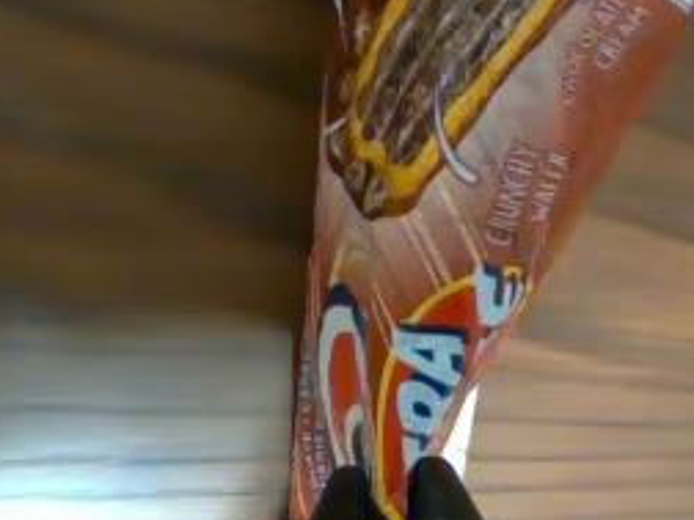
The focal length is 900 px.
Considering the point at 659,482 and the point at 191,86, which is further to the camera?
the point at 659,482

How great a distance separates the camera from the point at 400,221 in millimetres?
87

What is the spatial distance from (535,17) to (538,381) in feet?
0.211

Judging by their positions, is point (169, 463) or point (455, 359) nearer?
point (455, 359)

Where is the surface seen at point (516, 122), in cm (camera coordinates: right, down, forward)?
(1.6, -1.3, 8.4)

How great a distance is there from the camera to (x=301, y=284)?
0.379 feet

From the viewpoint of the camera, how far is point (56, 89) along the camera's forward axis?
100 mm

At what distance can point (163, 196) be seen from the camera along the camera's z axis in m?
0.107

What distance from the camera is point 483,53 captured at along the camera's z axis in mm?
84

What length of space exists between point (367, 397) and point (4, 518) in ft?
0.172

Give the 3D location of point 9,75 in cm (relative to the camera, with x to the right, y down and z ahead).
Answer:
(-3.7, -2.0, 9.8)

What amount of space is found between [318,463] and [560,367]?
4.7 centimetres

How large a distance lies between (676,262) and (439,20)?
68 mm

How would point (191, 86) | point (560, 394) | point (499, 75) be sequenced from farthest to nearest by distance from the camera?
point (560, 394) → point (191, 86) → point (499, 75)

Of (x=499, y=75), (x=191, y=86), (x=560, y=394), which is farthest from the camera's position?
(x=560, y=394)

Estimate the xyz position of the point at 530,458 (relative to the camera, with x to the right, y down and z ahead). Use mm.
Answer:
(28, 30, 136)

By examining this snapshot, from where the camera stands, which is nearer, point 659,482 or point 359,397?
point 359,397

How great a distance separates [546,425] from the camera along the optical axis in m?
0.135

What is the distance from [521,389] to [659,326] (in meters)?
0.025

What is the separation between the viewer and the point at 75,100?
0.330 ft

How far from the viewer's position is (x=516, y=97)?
0.276ft

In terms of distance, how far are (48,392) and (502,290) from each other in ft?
0.187

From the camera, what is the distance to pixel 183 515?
0.119 meters
